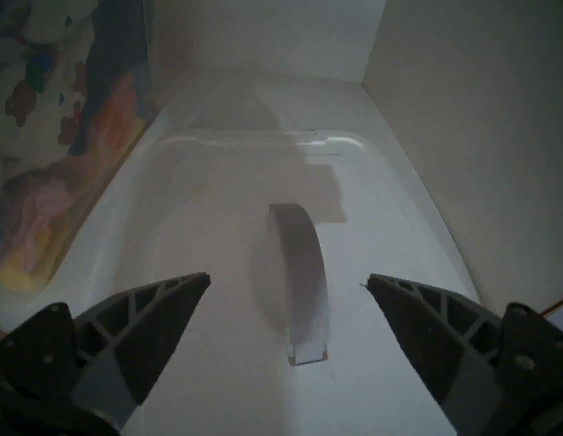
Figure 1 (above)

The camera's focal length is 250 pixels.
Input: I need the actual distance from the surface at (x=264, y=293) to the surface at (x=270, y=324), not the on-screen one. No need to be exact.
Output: Looks like 23 mm.
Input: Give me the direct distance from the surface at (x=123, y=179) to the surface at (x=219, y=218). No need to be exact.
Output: 121 mm or so.
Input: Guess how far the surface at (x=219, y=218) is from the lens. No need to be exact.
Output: About 229 mm.
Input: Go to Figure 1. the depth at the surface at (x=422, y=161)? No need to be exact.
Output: 308 mm.
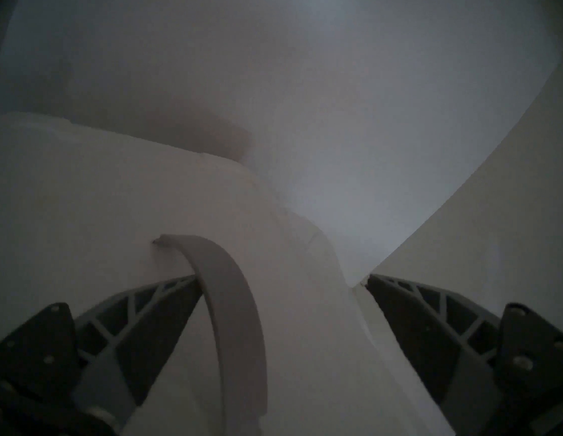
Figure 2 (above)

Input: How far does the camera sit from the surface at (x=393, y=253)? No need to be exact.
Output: Maybe 651 mm.
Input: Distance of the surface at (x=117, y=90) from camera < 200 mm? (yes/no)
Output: no
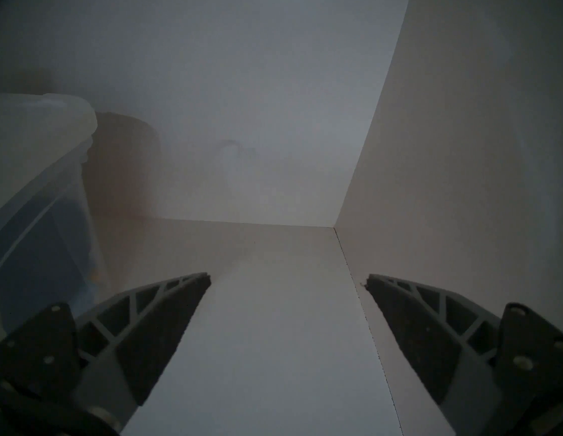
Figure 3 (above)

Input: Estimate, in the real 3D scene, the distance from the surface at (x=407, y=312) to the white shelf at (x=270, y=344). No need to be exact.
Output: Somewhere around 264 mm.
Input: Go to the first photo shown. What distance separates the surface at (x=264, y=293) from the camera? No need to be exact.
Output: It's about 186 mm away.
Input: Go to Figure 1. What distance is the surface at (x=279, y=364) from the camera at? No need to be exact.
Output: Its depth is about 155 mm.
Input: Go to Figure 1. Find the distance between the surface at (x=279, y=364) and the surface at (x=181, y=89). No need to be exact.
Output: Close to 436 mm.
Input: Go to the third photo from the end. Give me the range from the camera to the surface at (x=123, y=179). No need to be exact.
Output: I'd estimate 251 mm.
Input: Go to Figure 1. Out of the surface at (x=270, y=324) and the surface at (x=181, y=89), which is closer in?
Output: The surface at (x=270, y=324) is closer to the camera.
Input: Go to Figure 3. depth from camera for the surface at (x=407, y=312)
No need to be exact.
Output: Roughly 80 mm from the viewpoint.
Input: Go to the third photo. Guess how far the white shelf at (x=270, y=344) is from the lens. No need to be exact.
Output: That's 304 mm.
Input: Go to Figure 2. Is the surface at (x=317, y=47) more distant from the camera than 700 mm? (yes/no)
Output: no
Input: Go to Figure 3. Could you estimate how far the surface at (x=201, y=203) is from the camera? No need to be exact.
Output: It's 442 mm away.
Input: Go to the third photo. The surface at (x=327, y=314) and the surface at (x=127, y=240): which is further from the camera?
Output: That's the surface at (x=127, y=240).
